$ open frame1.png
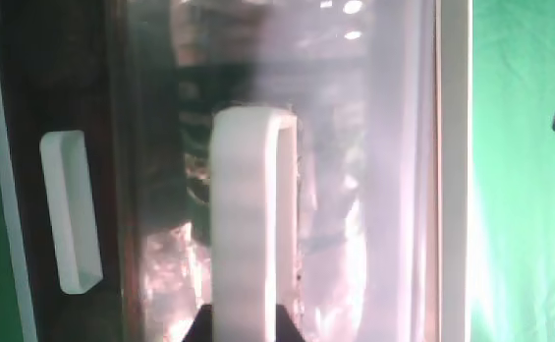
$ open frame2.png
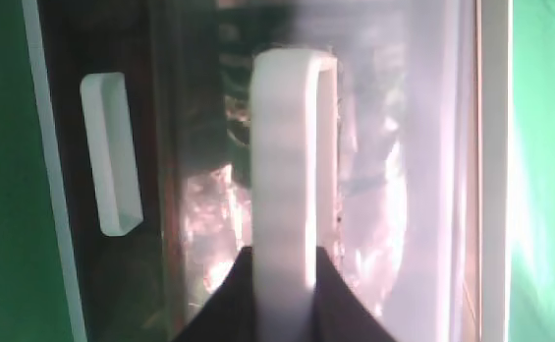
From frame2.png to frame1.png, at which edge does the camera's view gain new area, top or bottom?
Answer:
top
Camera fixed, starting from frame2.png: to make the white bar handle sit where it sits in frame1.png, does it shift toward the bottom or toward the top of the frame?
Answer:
toward the bottom
